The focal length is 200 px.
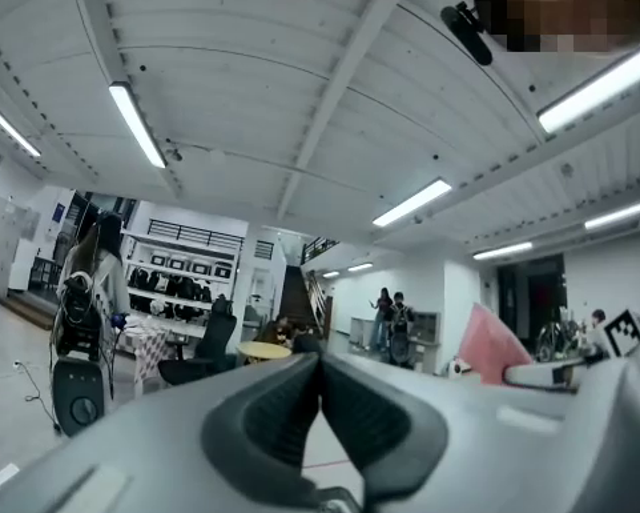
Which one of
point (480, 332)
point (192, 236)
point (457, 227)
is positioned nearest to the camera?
point (480, 332)

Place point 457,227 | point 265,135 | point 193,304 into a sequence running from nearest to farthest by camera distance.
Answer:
point 265,135 → point 193,304 → point 457,227

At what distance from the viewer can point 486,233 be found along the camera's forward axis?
3.443 meters

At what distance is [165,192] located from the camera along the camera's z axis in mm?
3068

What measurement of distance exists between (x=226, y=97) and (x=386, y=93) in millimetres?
1393

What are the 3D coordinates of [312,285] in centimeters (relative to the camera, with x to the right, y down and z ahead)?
(-21.9, 81.6, 552.8)

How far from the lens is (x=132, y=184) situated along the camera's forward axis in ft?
9.246

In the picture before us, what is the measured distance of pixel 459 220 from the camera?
3136mm

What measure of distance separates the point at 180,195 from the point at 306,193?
2.292 m

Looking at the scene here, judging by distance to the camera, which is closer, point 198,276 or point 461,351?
point 461,351

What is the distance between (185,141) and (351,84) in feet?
6.542

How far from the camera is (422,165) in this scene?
2.088 meters

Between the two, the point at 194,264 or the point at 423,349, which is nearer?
the point at 194,264

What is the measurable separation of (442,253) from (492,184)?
218.8cm

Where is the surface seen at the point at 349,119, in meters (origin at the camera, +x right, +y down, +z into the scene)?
(0.275, -1.266, 1.633)

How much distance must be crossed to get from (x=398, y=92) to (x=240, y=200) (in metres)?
2.971

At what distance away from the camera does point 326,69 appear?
1.190 metres

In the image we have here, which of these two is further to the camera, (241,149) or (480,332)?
(241,149)

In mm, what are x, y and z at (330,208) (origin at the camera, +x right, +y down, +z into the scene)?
(186, -830, 3411)

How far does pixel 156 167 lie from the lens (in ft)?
7.192

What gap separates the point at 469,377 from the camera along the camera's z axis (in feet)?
10.374

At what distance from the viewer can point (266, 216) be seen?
354.4 centimetres

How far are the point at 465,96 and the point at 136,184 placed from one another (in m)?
4.930
